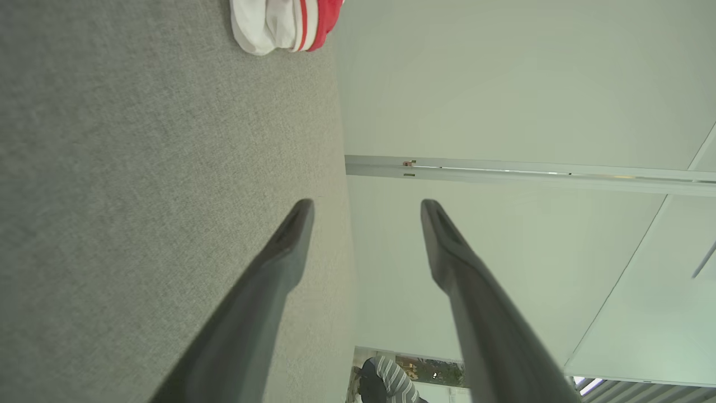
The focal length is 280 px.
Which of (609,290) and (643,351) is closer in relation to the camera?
(609,290)

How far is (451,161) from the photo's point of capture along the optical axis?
2.551ft

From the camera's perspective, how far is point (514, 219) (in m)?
0.824

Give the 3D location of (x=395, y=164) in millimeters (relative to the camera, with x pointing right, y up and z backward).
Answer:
(113, 86, -822)

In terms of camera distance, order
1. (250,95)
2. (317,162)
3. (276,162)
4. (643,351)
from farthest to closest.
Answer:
(643,351), (317,162), (276,162), (250,95)

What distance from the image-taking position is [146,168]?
0.127 metres

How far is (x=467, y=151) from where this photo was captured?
753mm

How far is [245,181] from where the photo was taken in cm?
19.6

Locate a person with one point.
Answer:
(389, 380)

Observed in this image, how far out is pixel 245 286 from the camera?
69 mm

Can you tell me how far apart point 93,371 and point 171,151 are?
0.108 metres

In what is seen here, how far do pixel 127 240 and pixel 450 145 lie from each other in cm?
74.8

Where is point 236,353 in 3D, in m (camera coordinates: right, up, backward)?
(-0.026, -0.034, -0.057)

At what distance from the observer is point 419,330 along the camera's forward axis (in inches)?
45.02

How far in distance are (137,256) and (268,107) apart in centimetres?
13.5

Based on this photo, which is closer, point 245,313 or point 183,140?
point 245,313

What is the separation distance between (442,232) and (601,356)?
1482 mm

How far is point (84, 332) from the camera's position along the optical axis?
11.1cm
